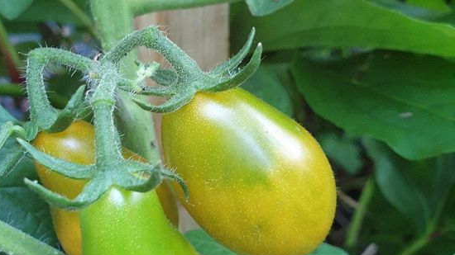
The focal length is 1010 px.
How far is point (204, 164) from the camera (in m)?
0.242
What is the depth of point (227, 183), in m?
0.240
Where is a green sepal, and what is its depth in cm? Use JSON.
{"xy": [71, 203], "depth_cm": 22.1}
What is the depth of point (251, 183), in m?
0.238
